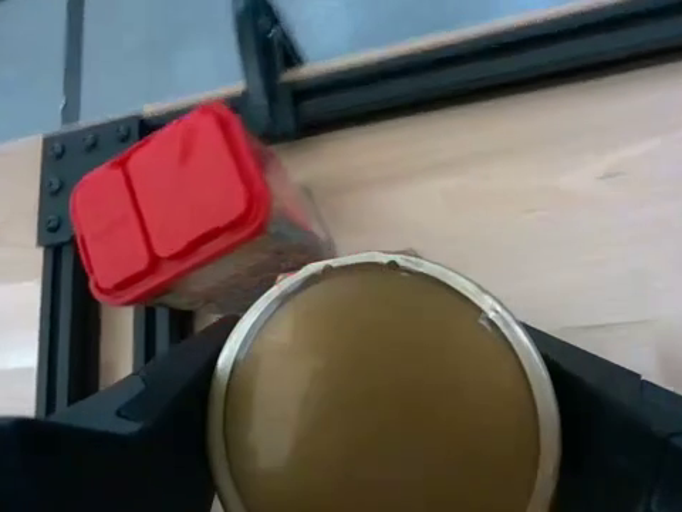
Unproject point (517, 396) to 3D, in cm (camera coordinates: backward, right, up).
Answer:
(-7.6, 2.8, -2.3)

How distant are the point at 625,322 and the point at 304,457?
15.0 cm

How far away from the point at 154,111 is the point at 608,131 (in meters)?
0.204

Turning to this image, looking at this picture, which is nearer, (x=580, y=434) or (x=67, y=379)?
(x=580, y=434)

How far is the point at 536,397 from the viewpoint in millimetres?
76

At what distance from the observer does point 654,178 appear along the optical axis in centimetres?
18.2

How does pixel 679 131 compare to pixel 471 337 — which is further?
pixel 679 131

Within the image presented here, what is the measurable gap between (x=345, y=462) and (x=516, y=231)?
0.142 meters

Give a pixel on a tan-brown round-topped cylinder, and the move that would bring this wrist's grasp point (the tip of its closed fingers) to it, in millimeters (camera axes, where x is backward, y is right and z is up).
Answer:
(381, 387), offset (34, 3, -1)

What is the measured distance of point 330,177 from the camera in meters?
0.214

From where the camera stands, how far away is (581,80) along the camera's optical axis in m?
0.193

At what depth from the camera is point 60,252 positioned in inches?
8.72

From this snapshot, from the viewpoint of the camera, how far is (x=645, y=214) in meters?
0.180

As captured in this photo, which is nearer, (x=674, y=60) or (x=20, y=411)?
(x=674, y=60)

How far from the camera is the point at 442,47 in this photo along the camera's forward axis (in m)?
0.195

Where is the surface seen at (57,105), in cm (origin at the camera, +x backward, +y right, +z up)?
(-134.3, -86.3, 45.6)

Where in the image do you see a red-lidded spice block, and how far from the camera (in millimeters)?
(179, 199), 137 millimeters

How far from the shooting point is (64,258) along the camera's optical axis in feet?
0.718

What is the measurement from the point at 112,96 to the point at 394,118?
1.345 metres
